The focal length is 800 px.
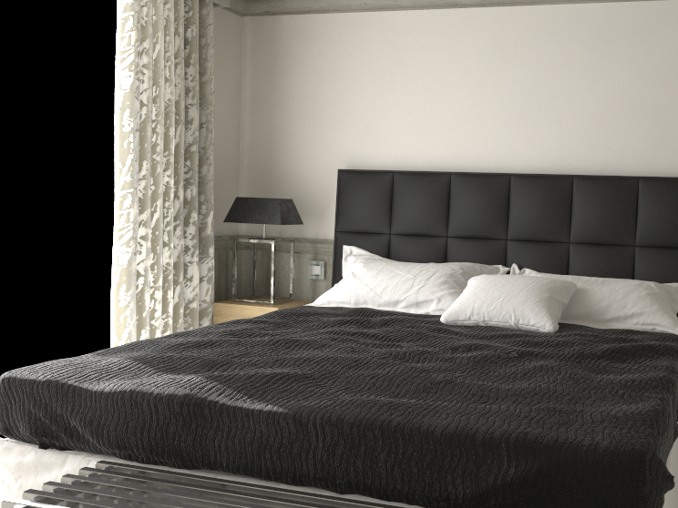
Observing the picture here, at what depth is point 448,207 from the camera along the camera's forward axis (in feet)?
16.7

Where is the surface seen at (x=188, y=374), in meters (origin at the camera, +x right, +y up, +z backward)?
(-0.53, -0.43, -2.95)

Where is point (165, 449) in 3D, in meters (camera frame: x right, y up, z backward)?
(-0.54, -0.62, -2.63)

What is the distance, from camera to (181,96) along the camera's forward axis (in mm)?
5064

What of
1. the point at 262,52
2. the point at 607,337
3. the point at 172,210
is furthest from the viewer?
the point at 262,52

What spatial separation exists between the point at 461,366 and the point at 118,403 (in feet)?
4.00

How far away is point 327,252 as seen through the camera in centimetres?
562

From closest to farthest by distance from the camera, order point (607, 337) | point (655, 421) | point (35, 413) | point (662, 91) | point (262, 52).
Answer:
point (655, 421) < point (35, 413) < point (607, 337) < point (662, 91) < point (262, 52)

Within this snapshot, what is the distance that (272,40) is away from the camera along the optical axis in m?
5.73

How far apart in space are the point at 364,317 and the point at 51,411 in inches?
75.7

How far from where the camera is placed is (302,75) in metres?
5.64

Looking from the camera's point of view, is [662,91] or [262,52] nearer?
[662,91]

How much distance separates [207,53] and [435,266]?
1994 mm

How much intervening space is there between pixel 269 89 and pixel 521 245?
215cm

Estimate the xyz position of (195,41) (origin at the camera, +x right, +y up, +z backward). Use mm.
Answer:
(-869, 1314, -5126)

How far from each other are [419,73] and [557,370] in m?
2.85

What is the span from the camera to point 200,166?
5.30 meters

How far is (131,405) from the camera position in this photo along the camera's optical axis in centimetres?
268

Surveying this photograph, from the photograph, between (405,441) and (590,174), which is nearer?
(405,441)

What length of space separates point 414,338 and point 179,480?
4.77 ft

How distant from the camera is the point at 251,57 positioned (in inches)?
229

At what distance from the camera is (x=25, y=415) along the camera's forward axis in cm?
288

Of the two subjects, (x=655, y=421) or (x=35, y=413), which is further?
(x=35, y=413)
